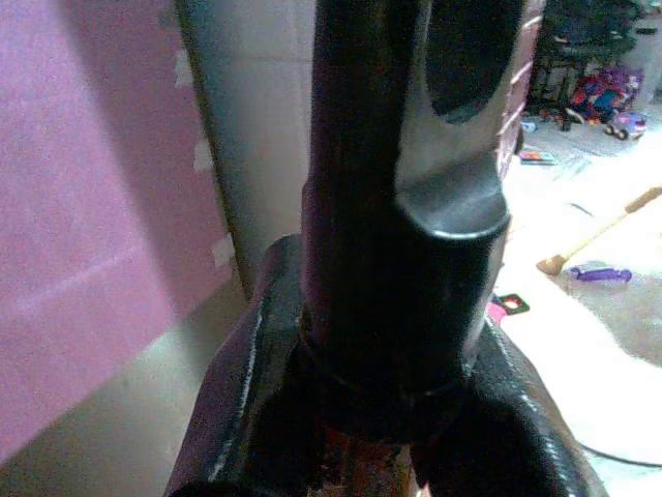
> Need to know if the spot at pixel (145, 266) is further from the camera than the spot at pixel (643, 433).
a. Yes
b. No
b
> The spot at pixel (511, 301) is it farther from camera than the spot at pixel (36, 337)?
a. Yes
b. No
a
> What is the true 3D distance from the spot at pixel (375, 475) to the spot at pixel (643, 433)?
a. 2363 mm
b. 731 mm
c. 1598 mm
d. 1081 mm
d
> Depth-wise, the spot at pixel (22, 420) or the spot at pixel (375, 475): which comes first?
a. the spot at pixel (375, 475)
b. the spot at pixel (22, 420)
a
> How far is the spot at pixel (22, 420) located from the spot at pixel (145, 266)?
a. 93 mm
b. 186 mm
b
